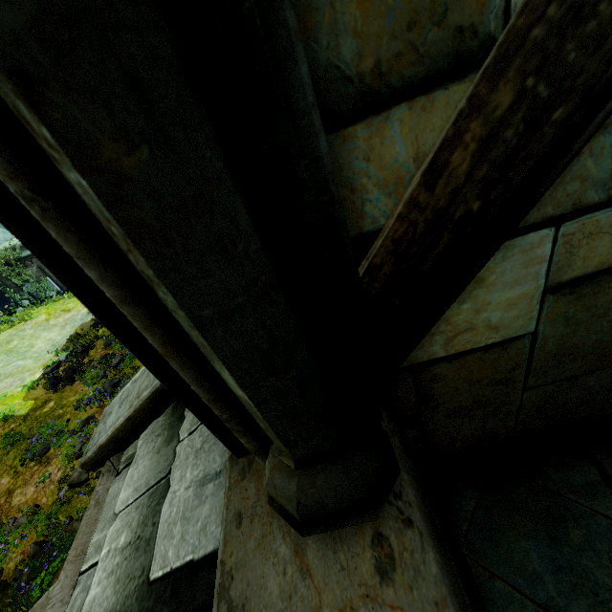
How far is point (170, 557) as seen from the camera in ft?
4.35

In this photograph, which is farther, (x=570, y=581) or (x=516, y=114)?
(x=570, y=581)

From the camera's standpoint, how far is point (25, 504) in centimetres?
876

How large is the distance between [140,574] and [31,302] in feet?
83.1

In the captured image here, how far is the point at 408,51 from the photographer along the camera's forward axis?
548 millimetres

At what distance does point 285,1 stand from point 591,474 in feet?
6.93

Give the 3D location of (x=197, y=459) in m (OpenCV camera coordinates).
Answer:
(-0.57, 0.80, 1.60)

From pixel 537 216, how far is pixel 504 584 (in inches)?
58.4

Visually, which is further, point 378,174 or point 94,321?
point 94,321

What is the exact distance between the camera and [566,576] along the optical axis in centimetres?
124

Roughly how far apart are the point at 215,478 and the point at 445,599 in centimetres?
100

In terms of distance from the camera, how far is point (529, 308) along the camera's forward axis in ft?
3.39

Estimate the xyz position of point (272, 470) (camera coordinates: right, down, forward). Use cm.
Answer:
(-10, 49, 91)

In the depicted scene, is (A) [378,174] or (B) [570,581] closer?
(A) [378,174]

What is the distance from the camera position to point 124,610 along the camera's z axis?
139 centimetres

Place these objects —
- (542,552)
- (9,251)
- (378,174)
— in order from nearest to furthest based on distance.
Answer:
(378,174) → (542,552) → (9,251)

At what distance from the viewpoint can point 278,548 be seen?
964 mm

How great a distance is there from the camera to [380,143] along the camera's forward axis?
0.64 metres

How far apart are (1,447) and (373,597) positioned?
1488 cm

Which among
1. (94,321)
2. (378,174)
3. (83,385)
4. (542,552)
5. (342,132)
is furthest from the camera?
(94,321)

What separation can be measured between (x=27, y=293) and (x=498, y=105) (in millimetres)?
28814

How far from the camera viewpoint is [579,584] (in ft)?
3.97

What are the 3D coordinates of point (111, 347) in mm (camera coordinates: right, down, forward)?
(-8749, 1870, 13758)
